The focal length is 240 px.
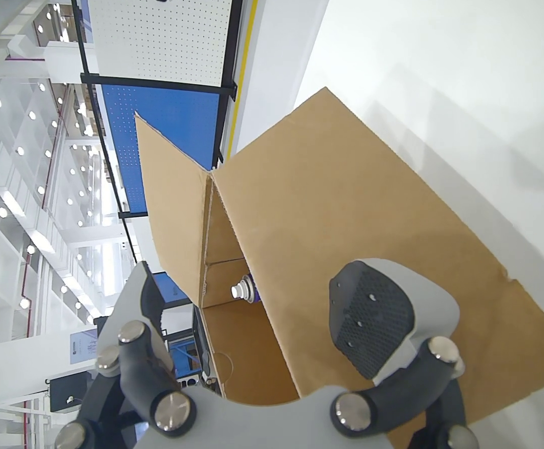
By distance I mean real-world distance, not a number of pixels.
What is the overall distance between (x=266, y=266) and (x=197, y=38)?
7.542 feet

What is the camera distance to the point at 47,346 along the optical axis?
10.667ft

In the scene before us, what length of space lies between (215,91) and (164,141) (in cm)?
223.3

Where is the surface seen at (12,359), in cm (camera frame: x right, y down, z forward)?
(-346.3, 178.4, 294.3)

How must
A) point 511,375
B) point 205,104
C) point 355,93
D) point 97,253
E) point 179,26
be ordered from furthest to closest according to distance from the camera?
point 97,253 > point 205,104 > point 179,26 > point 355,93 > point 511,375

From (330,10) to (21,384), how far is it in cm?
475.0

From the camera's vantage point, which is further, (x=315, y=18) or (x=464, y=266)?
(x=315, y=18)

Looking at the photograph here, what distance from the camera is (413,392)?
0.057 metres

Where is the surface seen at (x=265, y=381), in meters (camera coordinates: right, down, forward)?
(-0.012, 0.253, 0.372)

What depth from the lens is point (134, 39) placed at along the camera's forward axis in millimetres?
1729

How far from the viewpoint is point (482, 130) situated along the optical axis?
162mm

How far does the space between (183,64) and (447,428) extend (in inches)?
95.40

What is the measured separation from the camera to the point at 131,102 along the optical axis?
2000mm

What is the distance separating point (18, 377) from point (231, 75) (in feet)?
14.525

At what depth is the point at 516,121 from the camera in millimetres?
144

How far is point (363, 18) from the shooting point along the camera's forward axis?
0.231 meters

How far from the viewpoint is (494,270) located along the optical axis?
111mm

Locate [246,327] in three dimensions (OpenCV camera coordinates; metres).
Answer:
(-0.046, 0.189, 0.422)

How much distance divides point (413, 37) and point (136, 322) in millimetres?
272

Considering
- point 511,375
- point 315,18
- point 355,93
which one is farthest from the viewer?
point 315,18

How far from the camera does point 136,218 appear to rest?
9.067 feet

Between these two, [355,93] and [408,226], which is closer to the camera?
[408,226]

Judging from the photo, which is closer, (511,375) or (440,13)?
(511,375)
